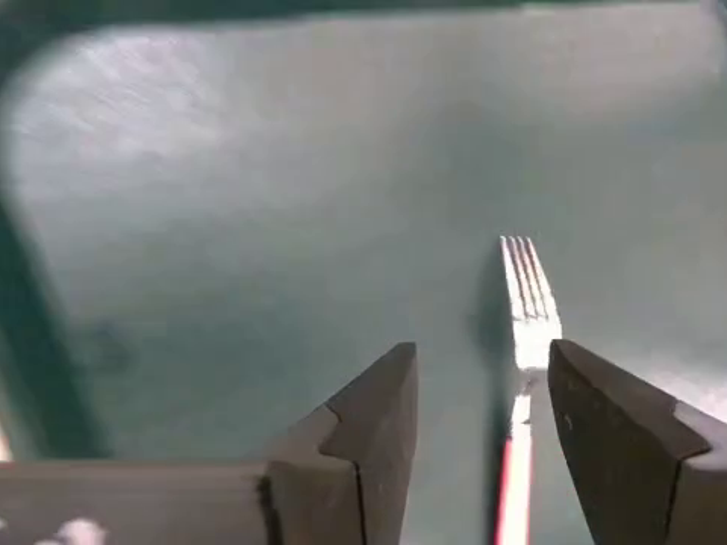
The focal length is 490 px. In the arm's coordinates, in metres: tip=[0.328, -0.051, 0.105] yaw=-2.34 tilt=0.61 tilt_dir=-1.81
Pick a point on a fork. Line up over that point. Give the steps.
Fork: pixel (535, 323)
Where the gripper would land: (326, 311)
Error right in the picture ≈ 0.106 m
Error up in the picture ≈ -0.012 m
Picture right, in the arm's axes = (cos(yaw), sin(yaw)) = (cos(-2.34), sin(-2.34)) = (-0.696, -0.718)
Picture up, in the arm's axes = (-sin(yaw), cos(yaw)) = (0.718, -0.696)
Move = error right · picture right + error up · picture up = 0.106 · (-0.696, -0.718) + (-0.012) · (0.718, -0.696) = (-0.082, -0.068) m
Target = tip + move = (0.328, -0.051) + (-0.082, -0.068) = (0.246, -0.119) m
Length of the move = √((-0.082)² + (-0.068)²) = 0.107 m
Lined up already (within 0.02 m)? 0.107 ≥ 0.02, so no
